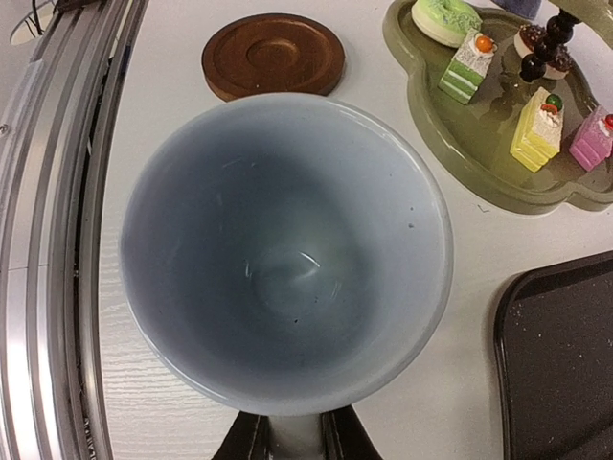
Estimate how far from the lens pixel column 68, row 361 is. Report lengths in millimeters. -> 151mm.
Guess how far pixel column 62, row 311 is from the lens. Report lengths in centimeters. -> 15.9cm.
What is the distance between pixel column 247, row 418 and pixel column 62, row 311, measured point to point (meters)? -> 0.156m.
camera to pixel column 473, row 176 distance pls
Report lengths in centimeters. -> 19.5cm.
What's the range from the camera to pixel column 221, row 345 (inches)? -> 3.4in.
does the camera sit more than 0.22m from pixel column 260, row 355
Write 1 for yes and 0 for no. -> 0
